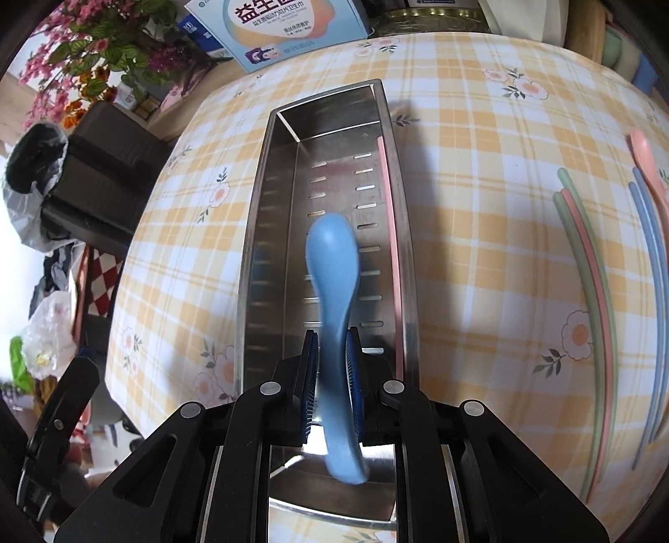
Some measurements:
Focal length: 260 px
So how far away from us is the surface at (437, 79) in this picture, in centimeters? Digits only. 18.4
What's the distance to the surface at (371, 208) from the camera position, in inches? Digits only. 6.8
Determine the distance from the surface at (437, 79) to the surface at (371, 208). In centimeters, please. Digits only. 16.8
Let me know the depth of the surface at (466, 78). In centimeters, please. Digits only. 17.2
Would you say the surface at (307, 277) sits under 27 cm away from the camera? yes
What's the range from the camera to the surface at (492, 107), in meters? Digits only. 0.154
